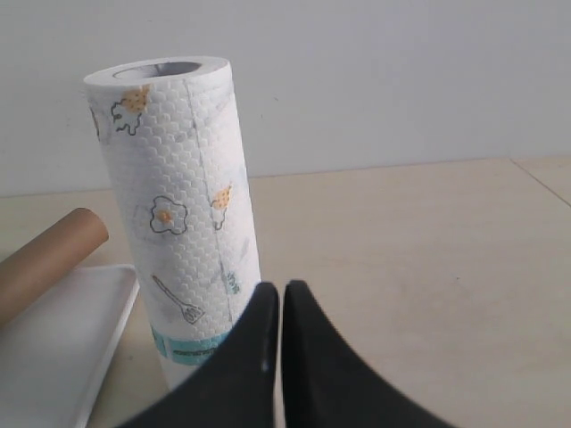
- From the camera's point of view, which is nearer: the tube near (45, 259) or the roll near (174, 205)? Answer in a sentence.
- Between the tube near (45, 259) and the roll near (174, 205), the one more in the foreground is the roll.
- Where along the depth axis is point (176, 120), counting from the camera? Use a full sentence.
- The distance between the camera and point (176, 120) comes out to 22.5 centimetres.
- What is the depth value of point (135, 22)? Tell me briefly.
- From the lens, point (135, 22) is about 59.7 centimetres away.
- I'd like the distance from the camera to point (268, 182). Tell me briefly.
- Point (268, 182) appears at a camera distance of 69.4 centimetres.
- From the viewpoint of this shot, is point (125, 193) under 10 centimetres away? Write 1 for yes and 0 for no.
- 0
